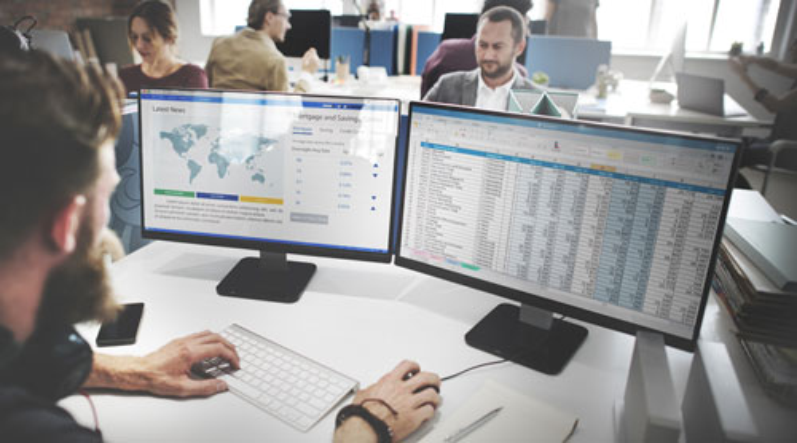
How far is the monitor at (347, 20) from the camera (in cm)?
481.2
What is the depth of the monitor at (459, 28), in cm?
393.8
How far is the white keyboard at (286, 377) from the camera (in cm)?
86.3
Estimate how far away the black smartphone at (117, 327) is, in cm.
95.4
